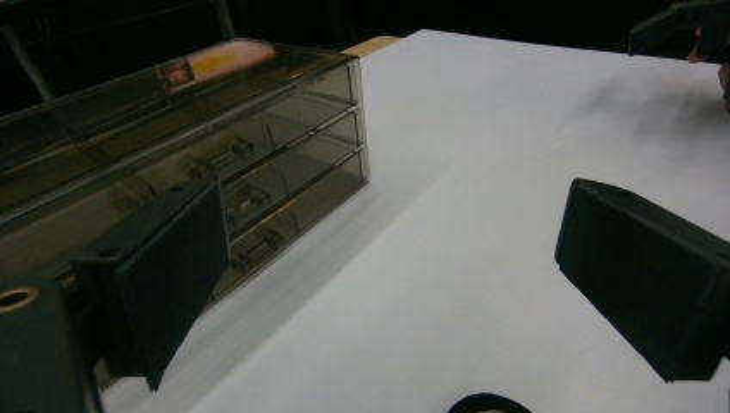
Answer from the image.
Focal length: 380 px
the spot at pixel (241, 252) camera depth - 22.9 cm
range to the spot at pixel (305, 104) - 23.1 cm
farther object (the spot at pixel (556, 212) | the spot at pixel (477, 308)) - the spot at pixel (556, 212)
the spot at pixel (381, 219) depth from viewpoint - 27.9 cm
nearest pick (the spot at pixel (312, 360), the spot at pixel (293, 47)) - the spot at pixel (312, 360)
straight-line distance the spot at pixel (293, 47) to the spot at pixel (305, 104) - 7.3 cm
